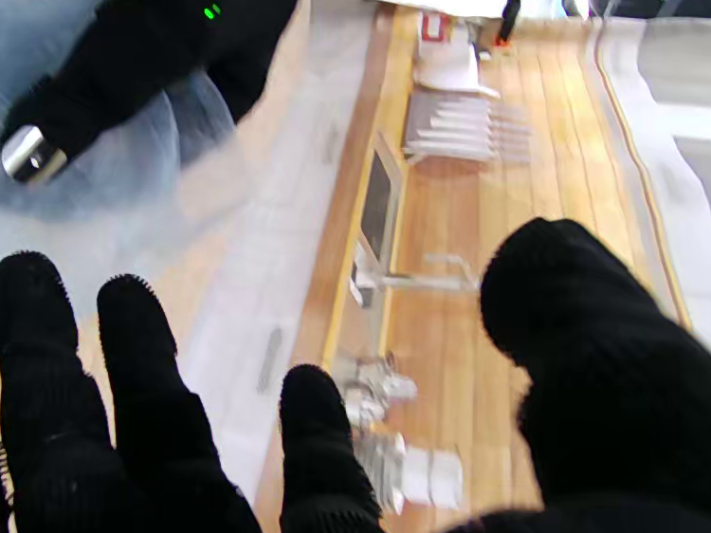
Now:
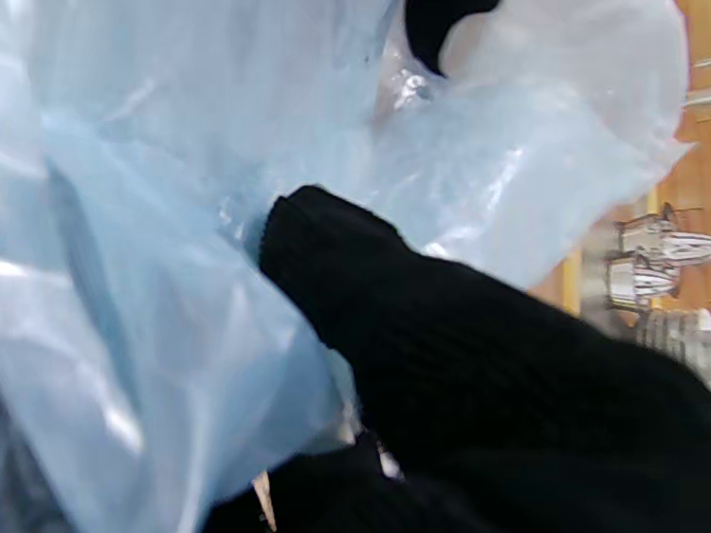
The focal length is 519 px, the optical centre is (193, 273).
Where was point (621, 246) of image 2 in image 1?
[356, 376]
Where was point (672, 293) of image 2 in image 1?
[383, 419]
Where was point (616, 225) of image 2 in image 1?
[355, 359]
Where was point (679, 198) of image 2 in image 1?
[398, 349]
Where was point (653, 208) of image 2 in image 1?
[381, 351]
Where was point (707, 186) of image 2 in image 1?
[417, 344]
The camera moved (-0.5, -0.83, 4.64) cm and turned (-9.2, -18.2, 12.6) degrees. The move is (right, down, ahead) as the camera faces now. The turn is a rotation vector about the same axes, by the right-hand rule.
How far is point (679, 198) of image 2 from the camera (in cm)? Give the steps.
In image 1: (398, 349)
Lens distortion: too large to triangulate
Depth ~ 38.1 cm
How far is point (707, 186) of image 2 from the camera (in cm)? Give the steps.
In image 1: (417, 344)
Lens distortion: too large to triangulate
Depth ~ 37.3 cm
